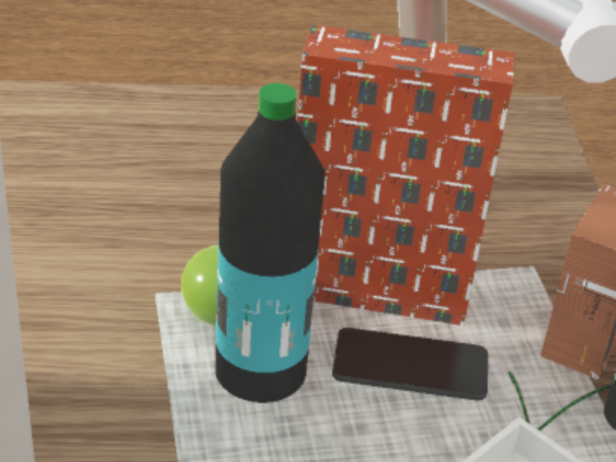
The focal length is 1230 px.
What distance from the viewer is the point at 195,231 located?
4.378 feet

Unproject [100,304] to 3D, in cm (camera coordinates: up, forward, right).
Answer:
(-7.4, 123.4, -20.9)

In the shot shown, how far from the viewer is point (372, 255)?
1.21m

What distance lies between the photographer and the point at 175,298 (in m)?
1.25

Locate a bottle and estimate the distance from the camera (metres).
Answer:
(267, 252), 1.029 metres

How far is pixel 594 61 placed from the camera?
1.16m

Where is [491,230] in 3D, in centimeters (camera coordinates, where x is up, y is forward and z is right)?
(0.1, 137.2, 20.3)

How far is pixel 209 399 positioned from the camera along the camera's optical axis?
114.1cm

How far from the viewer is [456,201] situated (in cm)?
115.1

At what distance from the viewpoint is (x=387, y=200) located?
3.815ft

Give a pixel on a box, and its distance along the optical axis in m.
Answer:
[600, 280], 1.133 m

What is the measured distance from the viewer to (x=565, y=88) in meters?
2.80

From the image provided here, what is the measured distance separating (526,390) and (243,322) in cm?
29.0

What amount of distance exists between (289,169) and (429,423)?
0.30 metres
